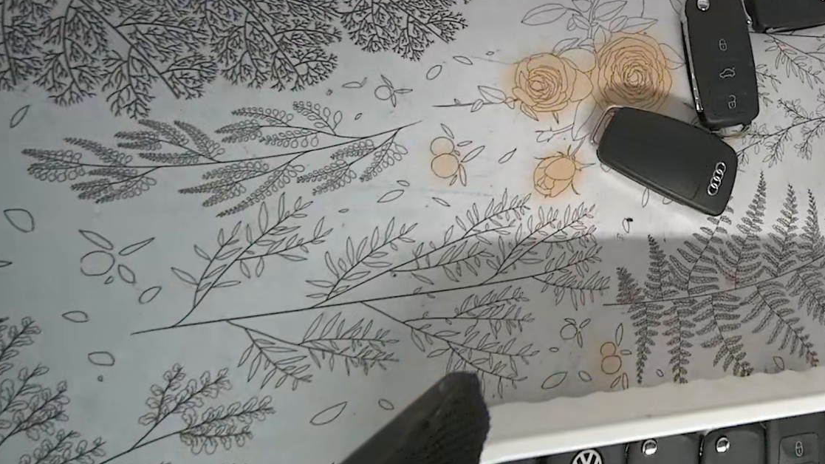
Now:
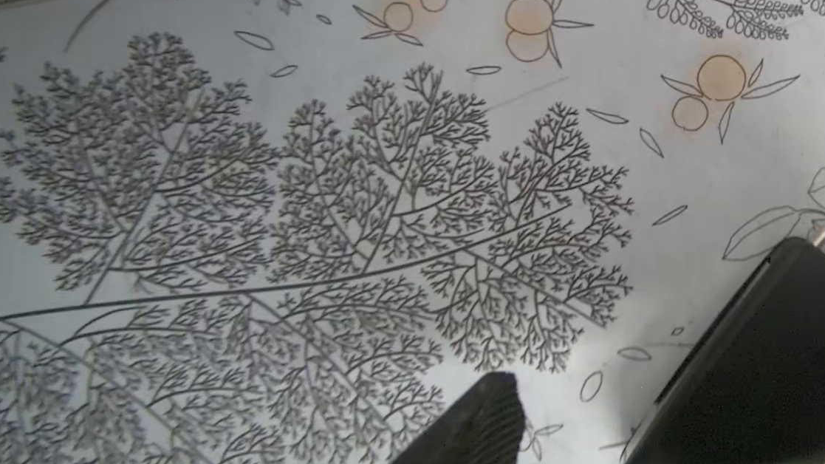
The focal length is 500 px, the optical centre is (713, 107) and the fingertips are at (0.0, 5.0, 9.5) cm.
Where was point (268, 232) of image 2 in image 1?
out of view
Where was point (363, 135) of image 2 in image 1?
out of view
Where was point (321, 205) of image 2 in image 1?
out of view
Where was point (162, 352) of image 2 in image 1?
out of view
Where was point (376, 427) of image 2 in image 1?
[287, 69]
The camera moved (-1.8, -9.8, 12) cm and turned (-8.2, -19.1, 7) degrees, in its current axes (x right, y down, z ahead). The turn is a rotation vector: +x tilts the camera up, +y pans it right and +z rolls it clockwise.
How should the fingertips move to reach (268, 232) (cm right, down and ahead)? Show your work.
In image 1: out of view, so can't triangulate
Depth ≈ 11.6 cm
Right of the camera ≈ -10.4 cm
Down from the camera ≈ 2.7 cm
Offset = (right, down, depth) − fingertips = (-10.4, 2.7, 11.6) − (0.0, 5.0, 9.5) = (-10.4, -2.3, 2.1) cm
Between the fingers? no
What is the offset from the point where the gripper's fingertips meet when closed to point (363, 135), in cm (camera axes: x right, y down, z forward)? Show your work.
In image 1: out of view, so can't triangulate
Depth ≈ 11.8 cm
Right of the camera = (x − centre x) × depth ÷ focal length = (363 − 713) × 11.8 ÷ 500 = -8.3 cm
Down from the camera = (y − centre y) × depth ÷ focal length = (135 − 107) × 11.8 ÷ 500 = 0.7 cm
Offset = (right, down, depth) − fingertips = (-8.3, 0.7, 11.8) − (0.0, 5.0, 9.5) = (-8.3, -4.3, 2.3) cm
Between the fingers? no
